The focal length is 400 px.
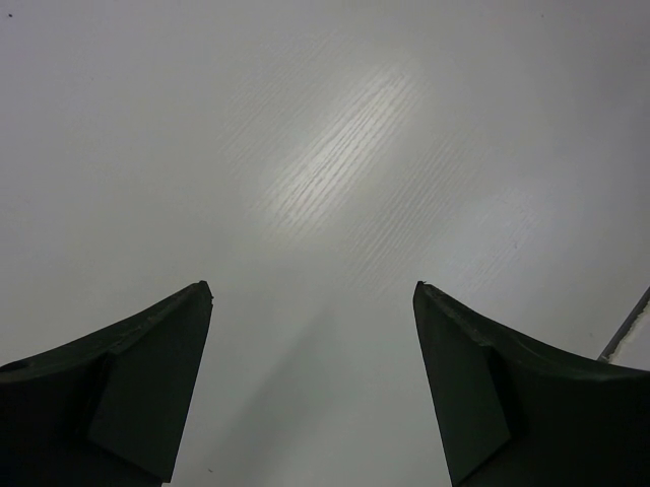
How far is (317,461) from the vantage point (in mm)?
315

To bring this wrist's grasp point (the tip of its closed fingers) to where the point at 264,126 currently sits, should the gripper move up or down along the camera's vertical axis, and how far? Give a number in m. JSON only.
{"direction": "up", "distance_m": 0.112}

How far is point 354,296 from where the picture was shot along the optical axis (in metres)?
0.32

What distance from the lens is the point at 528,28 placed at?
35.1cm

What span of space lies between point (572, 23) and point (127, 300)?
448 mm

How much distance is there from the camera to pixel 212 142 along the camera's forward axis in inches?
12.22

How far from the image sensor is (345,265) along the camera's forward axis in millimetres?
322

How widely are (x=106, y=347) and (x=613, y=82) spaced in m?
0.45

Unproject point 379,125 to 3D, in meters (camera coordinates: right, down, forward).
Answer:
(0.042, -0.098, 0.329)

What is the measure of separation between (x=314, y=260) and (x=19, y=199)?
0.732 ft

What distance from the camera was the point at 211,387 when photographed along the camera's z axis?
30.6 centimetres

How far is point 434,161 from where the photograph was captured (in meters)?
0.33

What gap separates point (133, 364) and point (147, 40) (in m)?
0.30

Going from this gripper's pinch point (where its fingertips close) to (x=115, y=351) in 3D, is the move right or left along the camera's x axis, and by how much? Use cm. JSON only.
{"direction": "left", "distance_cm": 3.9}

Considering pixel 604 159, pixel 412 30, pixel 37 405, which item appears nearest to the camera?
pixel 37 405

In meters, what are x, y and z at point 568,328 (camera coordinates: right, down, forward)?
(0.211, 0.074, 0.348)

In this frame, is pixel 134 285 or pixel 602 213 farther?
pixel 602 213

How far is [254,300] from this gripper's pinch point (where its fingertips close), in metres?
0.17

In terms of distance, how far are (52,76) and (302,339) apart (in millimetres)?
275

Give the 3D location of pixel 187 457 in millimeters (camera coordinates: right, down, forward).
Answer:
(-108, 163, 302)

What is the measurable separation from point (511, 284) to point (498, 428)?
29.0 cm

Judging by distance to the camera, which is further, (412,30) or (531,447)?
(412,30)

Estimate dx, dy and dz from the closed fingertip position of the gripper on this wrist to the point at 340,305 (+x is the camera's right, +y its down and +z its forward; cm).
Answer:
(1.6, 3.1, 17.1)

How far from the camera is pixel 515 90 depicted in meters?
0.35

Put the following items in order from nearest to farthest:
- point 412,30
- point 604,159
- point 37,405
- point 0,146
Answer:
point 37,405 < point 0,146 < point 412,30 < point 604,159

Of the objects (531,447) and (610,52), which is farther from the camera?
(610,52)

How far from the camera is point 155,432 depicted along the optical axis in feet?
0.34
